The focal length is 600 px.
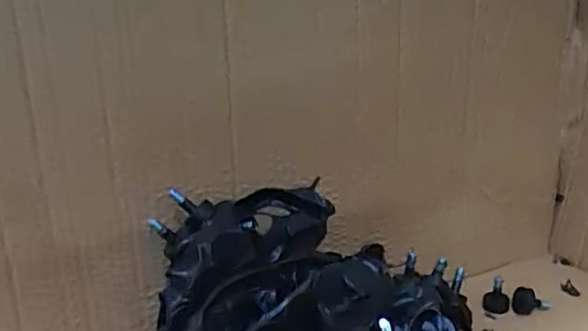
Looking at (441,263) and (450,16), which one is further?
(450,16)

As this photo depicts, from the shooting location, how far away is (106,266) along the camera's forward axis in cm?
45.6

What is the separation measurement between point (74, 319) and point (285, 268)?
17.4 cm

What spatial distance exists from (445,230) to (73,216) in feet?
1.199

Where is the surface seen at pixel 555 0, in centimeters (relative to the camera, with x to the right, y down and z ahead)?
(27.0, -17.0, 60.7)

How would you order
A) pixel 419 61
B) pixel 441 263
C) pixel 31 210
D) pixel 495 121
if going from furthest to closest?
1. pixel 495 121
2. pixel 419 61
3. pixel 441 263
4. pixel 31 210

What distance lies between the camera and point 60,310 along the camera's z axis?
17.77 inches

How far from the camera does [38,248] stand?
43.0cm

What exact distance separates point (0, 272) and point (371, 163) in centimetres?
31.7

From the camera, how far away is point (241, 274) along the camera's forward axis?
1.270 ft

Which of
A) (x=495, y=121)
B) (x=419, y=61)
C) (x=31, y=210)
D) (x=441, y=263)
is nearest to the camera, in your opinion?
(x=31, y=210)

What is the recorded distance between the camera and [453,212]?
61.6 centimetres

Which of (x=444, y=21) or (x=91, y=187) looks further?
(x=444, y=21)

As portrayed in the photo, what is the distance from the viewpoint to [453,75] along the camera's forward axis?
57.6 centimetres

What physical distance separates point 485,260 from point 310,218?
11.29 inches

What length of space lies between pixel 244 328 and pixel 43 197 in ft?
0.543

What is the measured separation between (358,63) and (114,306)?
28.4 centimetres

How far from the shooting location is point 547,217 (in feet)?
2.103

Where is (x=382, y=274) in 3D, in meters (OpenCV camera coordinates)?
(0.065, 0.080, 0.430)

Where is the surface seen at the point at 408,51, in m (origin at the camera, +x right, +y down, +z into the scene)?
(0.107, -0.105, 0.555)

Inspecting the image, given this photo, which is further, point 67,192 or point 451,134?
point 451,134

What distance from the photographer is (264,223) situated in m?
0.432

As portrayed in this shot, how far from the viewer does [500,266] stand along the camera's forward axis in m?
0.635
